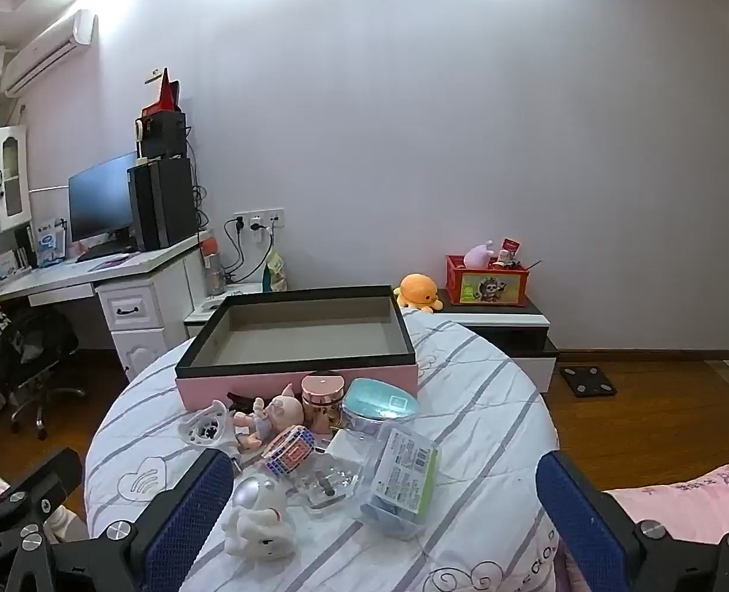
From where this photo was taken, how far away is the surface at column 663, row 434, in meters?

I'd say 1.130 m.

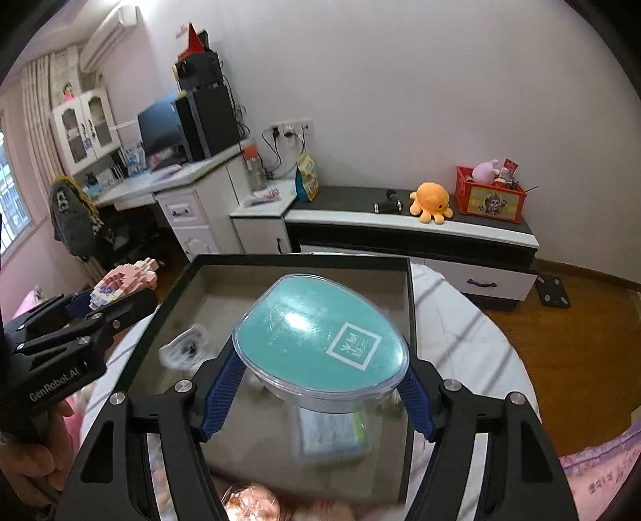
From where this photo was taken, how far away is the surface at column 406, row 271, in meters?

I'd say 0.254 m.

